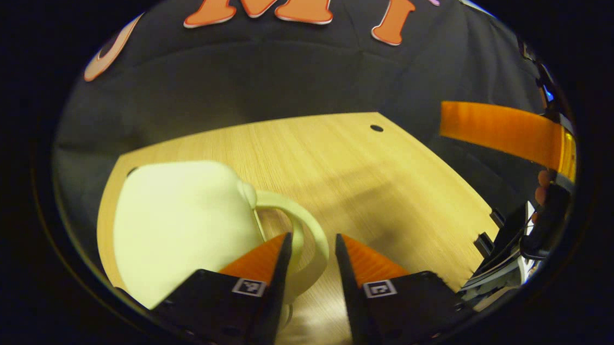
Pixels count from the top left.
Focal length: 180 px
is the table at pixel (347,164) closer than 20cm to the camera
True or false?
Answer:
false
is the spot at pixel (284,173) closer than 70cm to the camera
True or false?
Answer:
true
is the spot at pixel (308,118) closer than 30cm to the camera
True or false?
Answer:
false
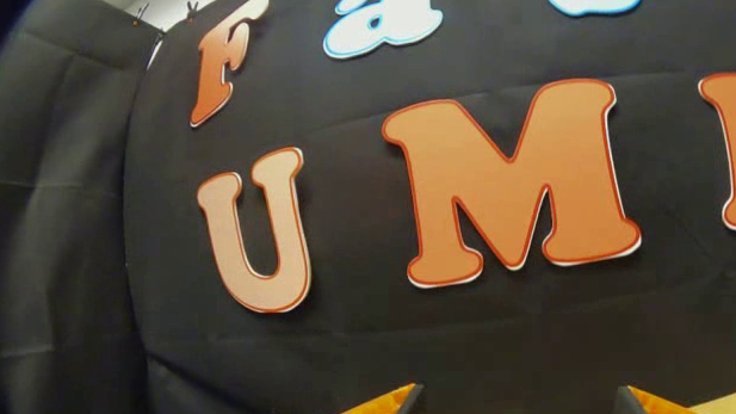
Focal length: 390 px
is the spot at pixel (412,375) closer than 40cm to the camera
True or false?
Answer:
false
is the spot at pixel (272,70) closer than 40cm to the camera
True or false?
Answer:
false
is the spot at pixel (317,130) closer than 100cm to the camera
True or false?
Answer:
true
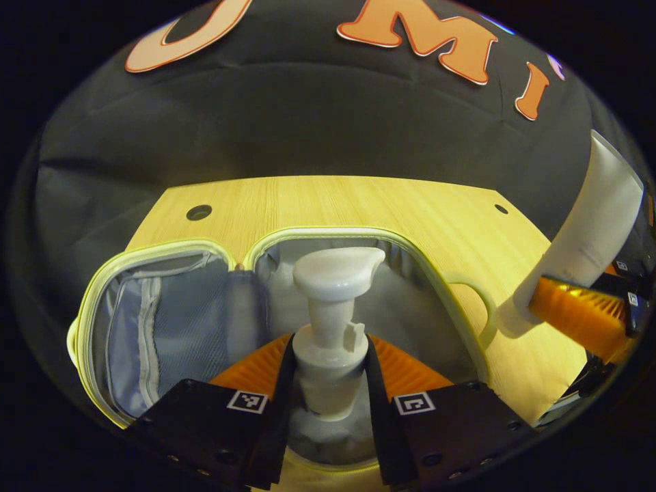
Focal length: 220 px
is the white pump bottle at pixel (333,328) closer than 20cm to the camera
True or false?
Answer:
true
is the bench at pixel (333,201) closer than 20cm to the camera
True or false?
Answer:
false
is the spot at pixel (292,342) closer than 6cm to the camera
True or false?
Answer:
false
